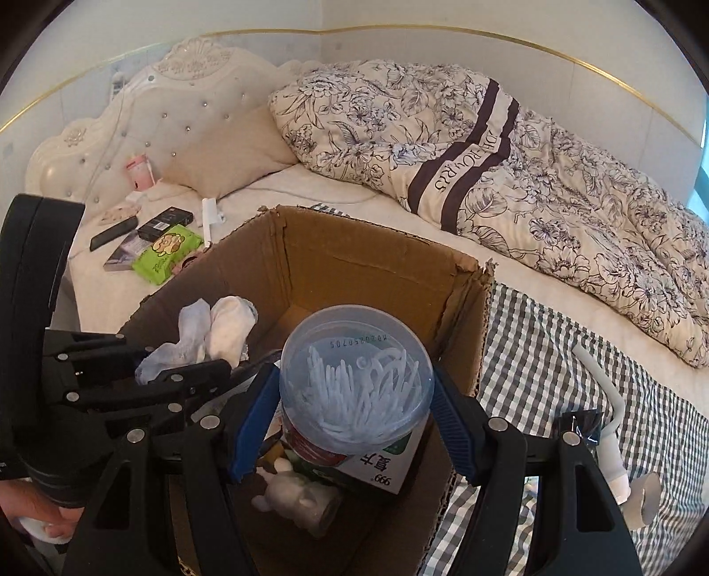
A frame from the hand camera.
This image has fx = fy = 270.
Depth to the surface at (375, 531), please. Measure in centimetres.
approximately 16.3 centimetres
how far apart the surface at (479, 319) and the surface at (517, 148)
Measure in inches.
approximately 29.9 inches
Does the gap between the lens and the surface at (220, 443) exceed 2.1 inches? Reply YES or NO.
YES
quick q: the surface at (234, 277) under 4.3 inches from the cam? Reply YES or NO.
NO
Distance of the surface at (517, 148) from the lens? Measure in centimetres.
approximately 62.4 centimetres
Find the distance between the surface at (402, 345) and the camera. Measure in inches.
approximately 4.4 inches
